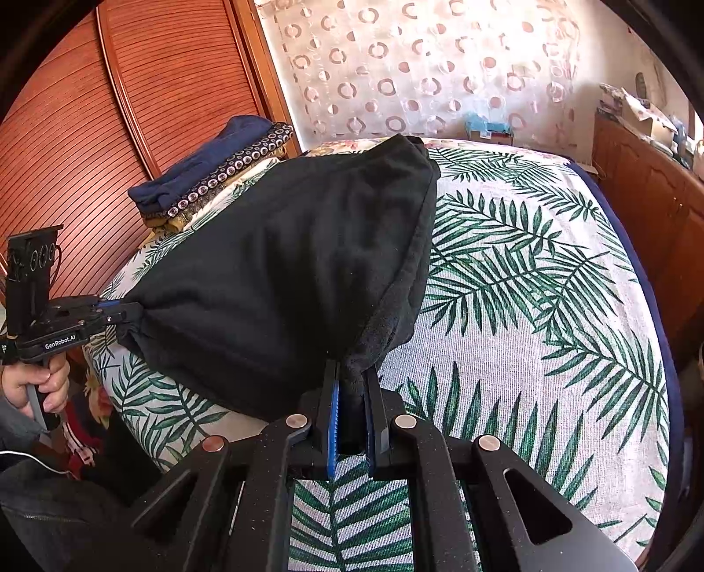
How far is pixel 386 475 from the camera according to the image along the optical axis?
0.212 ft

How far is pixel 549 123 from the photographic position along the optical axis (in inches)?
47.01

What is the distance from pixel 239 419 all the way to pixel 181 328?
0.226 feet

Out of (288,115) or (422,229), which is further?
(288,115)

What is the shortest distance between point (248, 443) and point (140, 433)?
0.440 ft

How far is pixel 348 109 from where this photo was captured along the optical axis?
1755mm

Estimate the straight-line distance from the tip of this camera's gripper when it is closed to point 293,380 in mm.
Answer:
30

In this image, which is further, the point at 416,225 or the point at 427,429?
the point at 416,225

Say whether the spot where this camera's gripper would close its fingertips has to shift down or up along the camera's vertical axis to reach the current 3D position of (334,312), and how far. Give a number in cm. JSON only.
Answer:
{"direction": "up", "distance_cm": 3.3}

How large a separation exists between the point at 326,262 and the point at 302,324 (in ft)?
0.122

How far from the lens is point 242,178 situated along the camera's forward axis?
0.381 metres

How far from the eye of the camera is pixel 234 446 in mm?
69

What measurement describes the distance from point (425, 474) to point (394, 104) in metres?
2.158

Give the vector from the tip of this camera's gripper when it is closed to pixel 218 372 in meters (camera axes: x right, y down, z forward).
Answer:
(-0.078, 0.003, 0.015)

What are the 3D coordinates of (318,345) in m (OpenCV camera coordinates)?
(-0.016, 0.020, 0.136)

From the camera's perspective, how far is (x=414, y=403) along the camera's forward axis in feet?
0.397

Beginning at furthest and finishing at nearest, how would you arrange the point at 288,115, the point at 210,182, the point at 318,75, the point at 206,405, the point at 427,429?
the point at 288,115 → the point at 318,75 → the point at 210,182 → the point at 206,405 → the point at 427,429

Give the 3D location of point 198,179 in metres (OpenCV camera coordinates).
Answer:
(-0.220, -0.178, 0.324)

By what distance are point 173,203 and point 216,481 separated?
1.222ft

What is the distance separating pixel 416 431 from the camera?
0.071m

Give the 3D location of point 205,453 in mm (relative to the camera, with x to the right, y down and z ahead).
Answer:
(-40, 41, 60)

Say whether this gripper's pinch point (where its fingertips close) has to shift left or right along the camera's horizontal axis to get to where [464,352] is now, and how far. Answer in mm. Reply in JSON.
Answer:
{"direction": "right", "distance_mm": 57}

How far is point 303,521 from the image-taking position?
9.0 centimetres

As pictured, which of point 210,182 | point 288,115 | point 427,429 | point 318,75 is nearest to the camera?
point 427,429

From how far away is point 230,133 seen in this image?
1.206 ft

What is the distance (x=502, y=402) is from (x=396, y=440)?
68mm

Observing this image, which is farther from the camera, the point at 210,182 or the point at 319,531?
the point at 210,182
